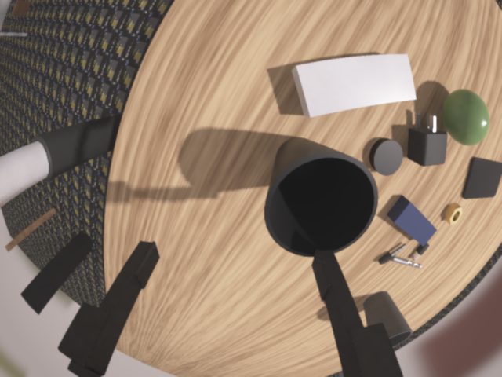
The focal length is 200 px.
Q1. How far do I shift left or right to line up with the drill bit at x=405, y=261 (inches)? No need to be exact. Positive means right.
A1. +11

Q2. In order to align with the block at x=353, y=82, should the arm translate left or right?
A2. right

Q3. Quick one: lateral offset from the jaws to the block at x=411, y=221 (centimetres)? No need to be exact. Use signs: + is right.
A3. +23

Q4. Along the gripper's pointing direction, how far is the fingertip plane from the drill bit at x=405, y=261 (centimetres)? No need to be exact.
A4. 9

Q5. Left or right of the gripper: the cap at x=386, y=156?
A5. right

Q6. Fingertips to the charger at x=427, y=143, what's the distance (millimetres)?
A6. 225

